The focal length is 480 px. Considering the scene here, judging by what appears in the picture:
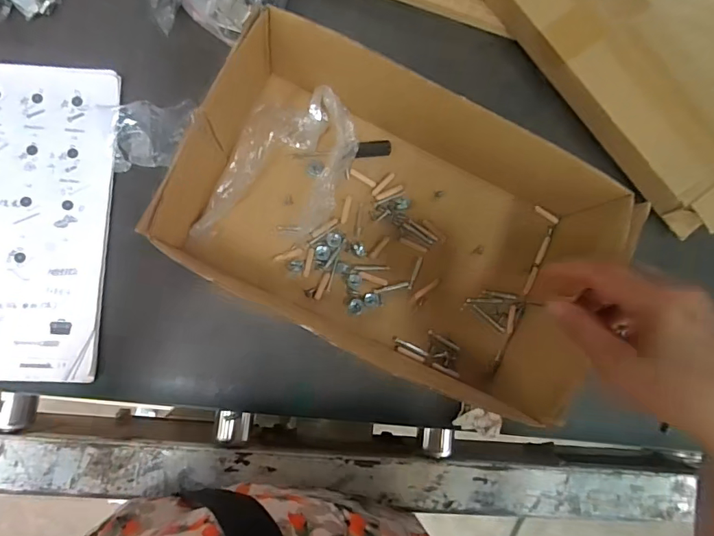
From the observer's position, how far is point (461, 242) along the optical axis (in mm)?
482

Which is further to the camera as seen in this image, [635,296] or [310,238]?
[310,238]

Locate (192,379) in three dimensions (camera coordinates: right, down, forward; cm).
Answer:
(-15.5, 10.5, 43.8)

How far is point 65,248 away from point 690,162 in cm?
59.0

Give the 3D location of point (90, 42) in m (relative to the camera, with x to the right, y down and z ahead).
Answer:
(-0.261, -0.221, 0.456)

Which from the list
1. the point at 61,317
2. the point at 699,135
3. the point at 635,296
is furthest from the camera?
the point at 699,135

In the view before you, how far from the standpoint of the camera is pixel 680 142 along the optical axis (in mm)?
466

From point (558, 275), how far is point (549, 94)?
279 mm

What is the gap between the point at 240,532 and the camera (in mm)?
307

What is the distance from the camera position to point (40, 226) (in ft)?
1.386

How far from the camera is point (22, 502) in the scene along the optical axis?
3.778 feet

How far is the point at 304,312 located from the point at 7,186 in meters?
0.295

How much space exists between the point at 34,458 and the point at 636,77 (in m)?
0.655

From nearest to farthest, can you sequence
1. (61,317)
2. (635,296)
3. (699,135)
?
(635,296) → (61,317) → (699,135)

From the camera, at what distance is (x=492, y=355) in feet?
1.557

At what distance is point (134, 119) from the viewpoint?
0.426m

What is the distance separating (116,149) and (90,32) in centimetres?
13.0

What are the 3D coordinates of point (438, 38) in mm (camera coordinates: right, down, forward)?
(85, -242, 507)

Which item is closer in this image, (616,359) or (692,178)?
(616,359)

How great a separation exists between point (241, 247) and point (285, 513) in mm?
228

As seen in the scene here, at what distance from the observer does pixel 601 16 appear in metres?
0.459

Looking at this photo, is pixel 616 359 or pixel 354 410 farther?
pixel 354 410

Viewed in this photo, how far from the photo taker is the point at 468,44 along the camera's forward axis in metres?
0.509
